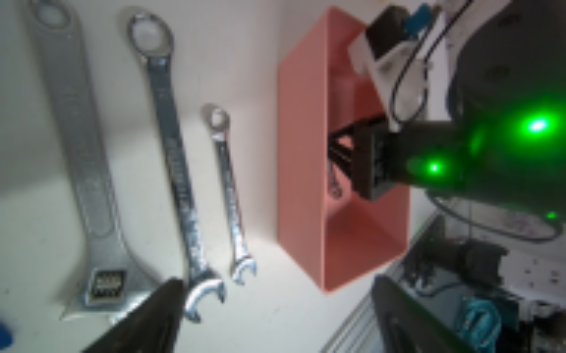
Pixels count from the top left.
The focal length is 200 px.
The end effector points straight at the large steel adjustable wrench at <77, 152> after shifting 14.5 cm to the left and 3.7 cm up.
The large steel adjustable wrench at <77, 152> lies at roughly 14.1 cm from the camera.
